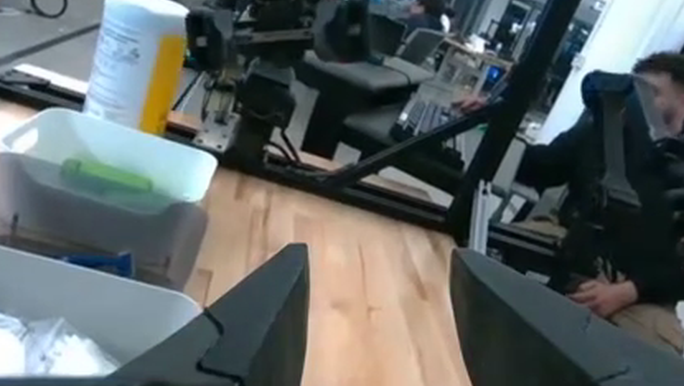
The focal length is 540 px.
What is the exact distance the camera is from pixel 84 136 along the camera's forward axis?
0.58 m

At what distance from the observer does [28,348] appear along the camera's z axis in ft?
0.97

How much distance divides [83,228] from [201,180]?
0.449 ft

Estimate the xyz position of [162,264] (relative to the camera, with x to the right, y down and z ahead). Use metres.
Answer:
(-0.159, 0.063, 0.469)

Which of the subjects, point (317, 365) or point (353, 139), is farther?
point (353, 139)

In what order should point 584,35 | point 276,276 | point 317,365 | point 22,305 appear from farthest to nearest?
point 584,35 → point 317,365 → point 22,305 → point 276,276

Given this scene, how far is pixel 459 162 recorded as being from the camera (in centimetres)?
89.3

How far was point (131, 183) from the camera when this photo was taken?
550 millimetres

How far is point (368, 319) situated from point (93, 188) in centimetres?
28.6

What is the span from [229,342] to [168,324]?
0.35m

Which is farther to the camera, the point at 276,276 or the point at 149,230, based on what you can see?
the point at 149,230

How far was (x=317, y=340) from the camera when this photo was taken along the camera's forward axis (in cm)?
45.5

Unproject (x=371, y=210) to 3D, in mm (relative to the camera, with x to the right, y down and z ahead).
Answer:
(41, 24, 750)

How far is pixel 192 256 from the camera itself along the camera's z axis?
19.28 inches

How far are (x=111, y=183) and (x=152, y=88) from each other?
0.20 m

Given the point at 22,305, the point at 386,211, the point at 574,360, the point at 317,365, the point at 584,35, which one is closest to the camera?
the point at 574,360

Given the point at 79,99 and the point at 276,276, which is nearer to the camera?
the point at 276,276

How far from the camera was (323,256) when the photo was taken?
1.849 feet

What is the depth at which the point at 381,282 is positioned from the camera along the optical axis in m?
0.56

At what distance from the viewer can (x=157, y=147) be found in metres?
0.59

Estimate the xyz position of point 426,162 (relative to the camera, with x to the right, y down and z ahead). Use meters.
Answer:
(0.136, -0.050, 0.870)

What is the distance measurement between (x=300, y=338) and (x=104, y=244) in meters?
0.42

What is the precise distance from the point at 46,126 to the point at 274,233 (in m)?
0.28
